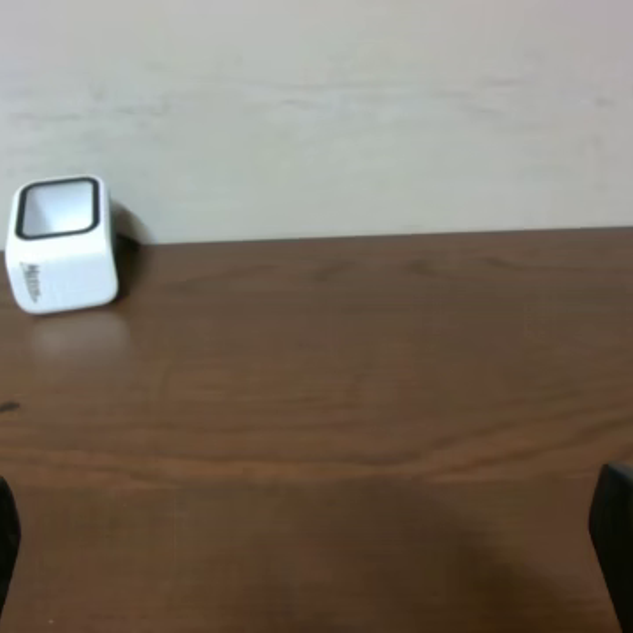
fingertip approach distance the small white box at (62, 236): 0.387 m
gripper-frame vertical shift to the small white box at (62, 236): 0.067 m down
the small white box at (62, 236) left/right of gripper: Left
